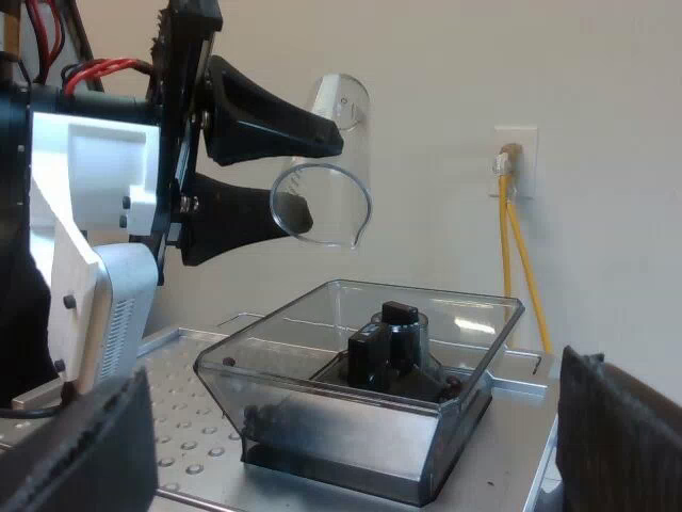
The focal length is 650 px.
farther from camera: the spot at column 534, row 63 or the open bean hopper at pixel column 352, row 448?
the spot at column 534, row 63
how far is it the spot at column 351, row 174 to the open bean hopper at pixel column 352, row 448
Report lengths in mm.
234 mm
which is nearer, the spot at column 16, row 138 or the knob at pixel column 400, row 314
the spot at column 16, row 138
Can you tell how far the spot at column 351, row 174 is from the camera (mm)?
332 mm
